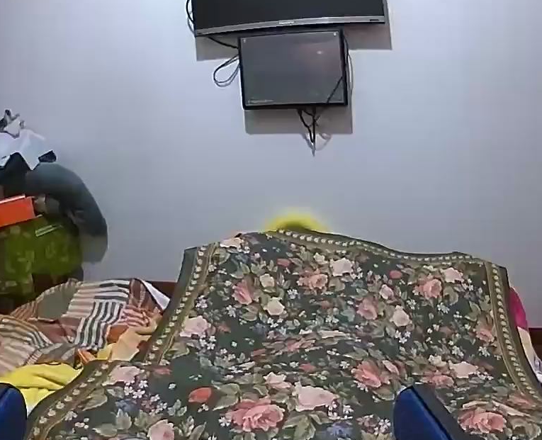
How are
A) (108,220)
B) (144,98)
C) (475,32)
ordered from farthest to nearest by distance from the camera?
(108,220), (144,98), (475,32)

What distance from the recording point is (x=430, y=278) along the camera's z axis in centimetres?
91.3

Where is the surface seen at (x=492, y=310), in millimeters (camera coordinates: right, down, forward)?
(483, 179, 845)

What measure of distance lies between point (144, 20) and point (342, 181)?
3.448 feet

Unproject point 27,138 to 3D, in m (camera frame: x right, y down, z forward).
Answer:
(-0.987, -0.363, 1.593)

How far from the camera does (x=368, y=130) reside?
1.610 m

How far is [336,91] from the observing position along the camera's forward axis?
1.528 metres

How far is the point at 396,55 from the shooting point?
1.526m

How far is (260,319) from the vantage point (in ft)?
2.734

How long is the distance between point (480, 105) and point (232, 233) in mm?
1133

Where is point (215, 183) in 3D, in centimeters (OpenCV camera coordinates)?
(-22.5, -14.8, 177.2)

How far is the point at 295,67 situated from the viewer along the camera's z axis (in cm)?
153.6

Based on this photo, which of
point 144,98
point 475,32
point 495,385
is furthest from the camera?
point 144,98

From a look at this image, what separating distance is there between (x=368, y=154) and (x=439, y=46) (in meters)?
0.515

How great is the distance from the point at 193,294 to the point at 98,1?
1.523 metres

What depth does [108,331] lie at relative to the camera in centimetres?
108.6

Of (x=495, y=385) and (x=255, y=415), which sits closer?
(x=255, y=415)

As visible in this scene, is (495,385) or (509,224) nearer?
(495,385)

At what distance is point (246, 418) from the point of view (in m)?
0.436

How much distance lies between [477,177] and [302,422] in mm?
1424

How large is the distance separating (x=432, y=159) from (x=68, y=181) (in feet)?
4.779

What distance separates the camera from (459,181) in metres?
1.582

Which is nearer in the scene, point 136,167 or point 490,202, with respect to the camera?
point 490,202
